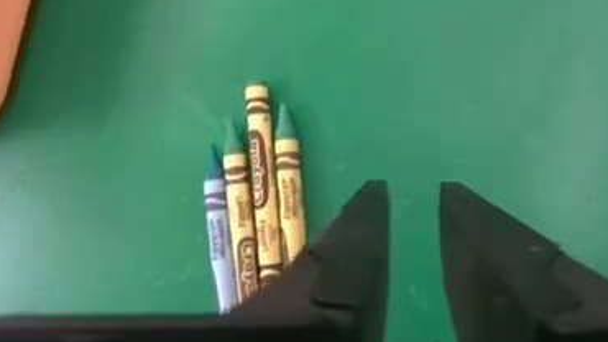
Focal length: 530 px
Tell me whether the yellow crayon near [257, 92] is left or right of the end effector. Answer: left
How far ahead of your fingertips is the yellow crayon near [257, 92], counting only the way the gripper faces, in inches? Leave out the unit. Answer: 3.6
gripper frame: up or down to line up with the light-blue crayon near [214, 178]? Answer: down
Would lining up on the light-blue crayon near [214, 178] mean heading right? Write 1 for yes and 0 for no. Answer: 0
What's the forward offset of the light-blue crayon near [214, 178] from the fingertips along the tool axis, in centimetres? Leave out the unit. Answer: 8.0
